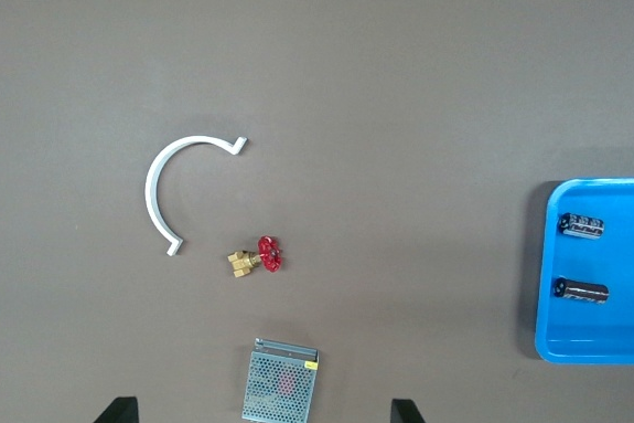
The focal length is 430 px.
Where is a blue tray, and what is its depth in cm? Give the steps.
Position in the image: (576, 330)
Endpoints: (588, 179), (588, 362)
Size in the image = 362 − 179 = 183 px
True size ≈ 26.2 cm
Depth = focal length × true size ÷ size in the image = 430 × 26.2 ÷ 183 = 61.6 cm
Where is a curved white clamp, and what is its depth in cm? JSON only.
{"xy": [153, 173], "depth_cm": 60.6}
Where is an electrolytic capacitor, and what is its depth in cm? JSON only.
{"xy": [566, 288], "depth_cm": 60.0}
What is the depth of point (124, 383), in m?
0.685
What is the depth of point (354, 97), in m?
0.594
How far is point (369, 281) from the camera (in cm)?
63.8
